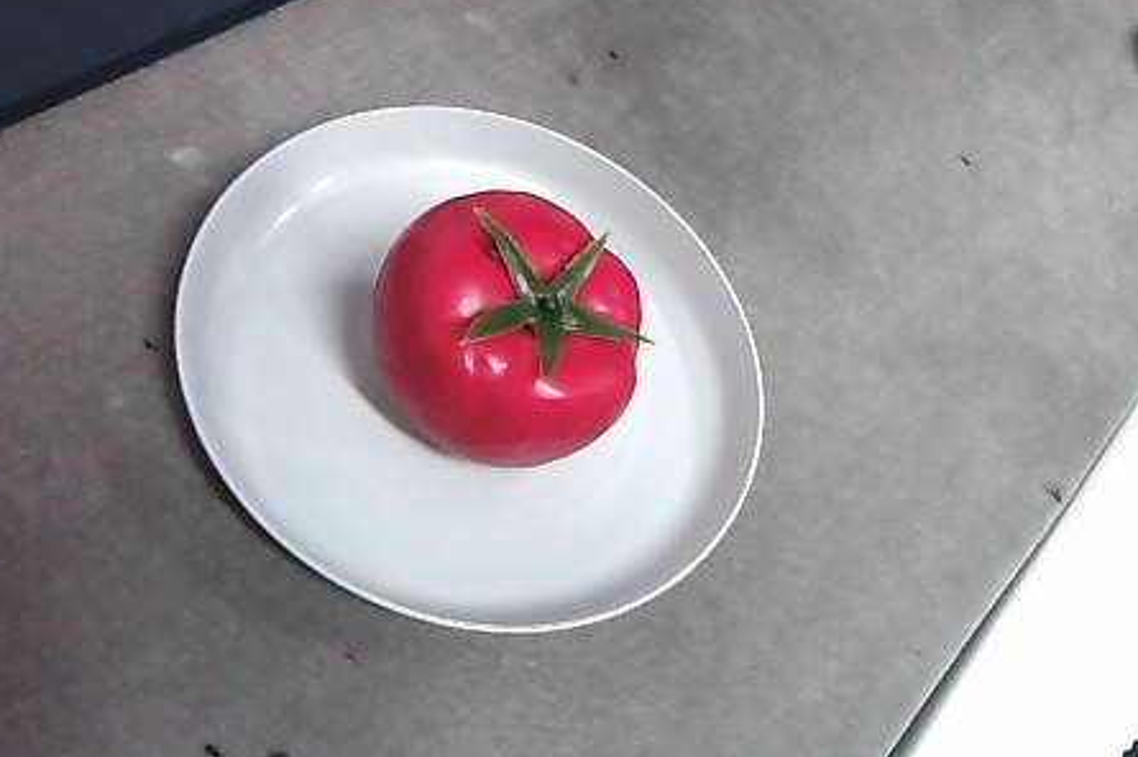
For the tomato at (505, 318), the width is 0.08 meters.
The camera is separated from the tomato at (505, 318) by 0.33 meters.
